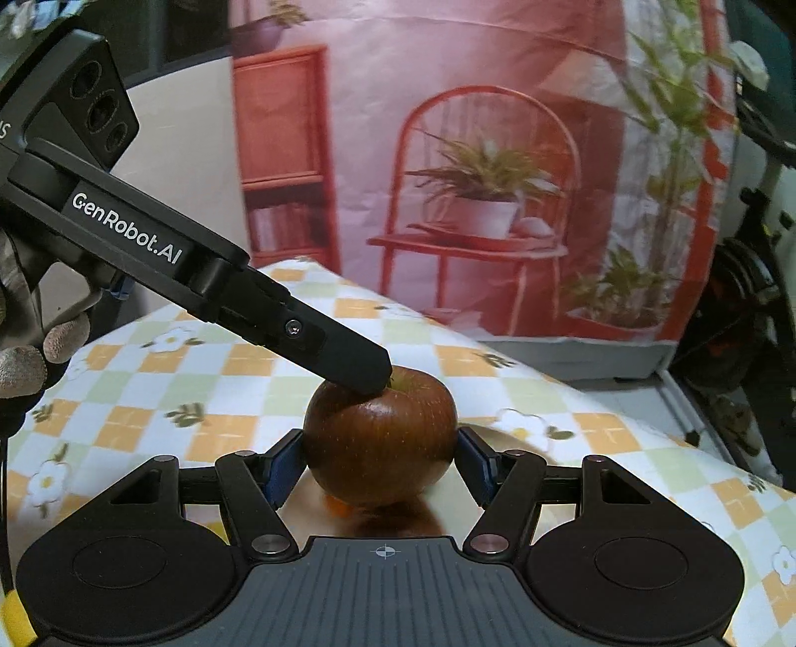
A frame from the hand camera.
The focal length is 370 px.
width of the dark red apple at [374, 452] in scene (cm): 5.5
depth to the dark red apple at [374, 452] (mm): 117
